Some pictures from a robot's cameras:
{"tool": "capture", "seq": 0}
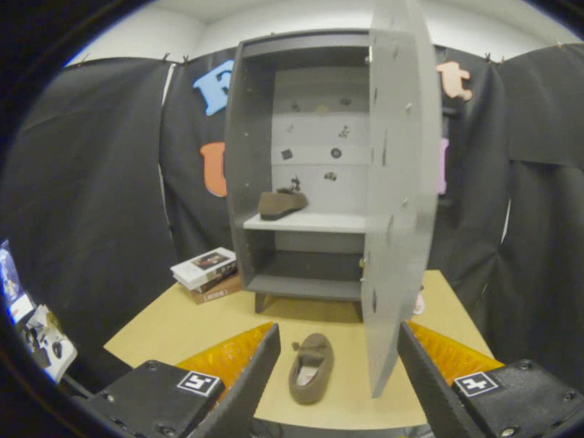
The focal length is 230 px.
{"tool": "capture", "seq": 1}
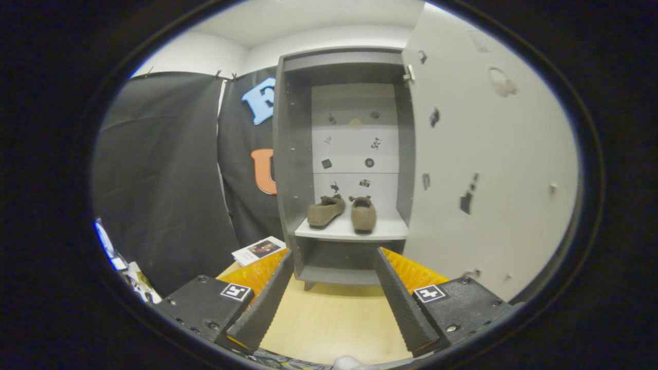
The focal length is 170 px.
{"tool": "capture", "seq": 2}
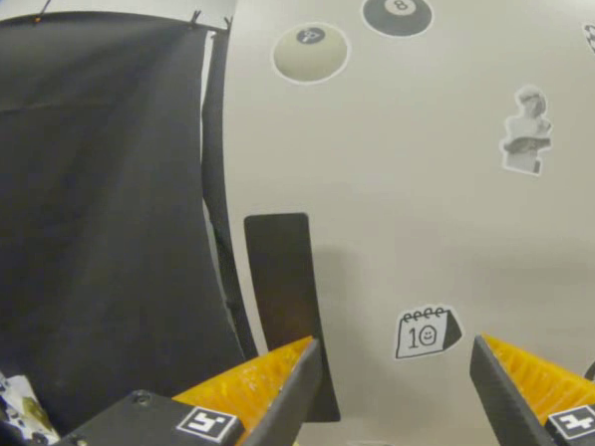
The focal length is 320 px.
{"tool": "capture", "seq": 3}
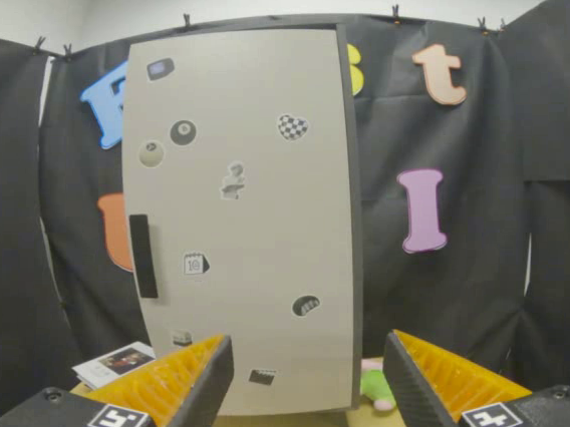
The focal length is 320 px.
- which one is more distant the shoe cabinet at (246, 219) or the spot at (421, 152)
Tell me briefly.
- The spot at (421, 152) is further away.
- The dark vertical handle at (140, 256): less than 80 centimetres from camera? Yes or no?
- Yes.
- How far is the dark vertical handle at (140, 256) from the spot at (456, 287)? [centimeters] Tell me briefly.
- Just about 95.1 centimetres.
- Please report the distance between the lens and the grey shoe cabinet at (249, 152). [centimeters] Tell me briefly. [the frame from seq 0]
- I'd estimate 31.7 centimetres.
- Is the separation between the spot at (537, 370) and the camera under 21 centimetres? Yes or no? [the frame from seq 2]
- Yes.
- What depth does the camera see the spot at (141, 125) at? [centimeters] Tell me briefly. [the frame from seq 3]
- 44.2 centimetres, roughly.
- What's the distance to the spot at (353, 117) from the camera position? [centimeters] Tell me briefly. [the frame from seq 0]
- Its depth is about 33.0 centimetres.
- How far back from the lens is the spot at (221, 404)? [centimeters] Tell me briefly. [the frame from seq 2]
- Depth: 9.5 centimetres.
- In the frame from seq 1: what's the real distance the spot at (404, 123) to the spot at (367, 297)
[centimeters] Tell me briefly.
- It comes to 76.2 centimetres.
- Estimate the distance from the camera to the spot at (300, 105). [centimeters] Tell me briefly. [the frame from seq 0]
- Depth: 34.4 centimetres.
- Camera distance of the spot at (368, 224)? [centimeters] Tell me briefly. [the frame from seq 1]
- The camera is 45.6 centimetres from the spot at (368, 224).
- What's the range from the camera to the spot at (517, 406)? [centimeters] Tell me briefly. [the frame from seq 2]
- It's roughly 7.0 centimetres from the lens.
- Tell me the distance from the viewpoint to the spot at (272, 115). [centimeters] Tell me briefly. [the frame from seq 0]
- 35.8 centimetres.
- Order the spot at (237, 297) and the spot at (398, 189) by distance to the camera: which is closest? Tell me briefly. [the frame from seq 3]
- Looks like the spot at (237, 297).
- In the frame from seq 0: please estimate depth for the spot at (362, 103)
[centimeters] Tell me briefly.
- 31.9 centimetres from the camera.
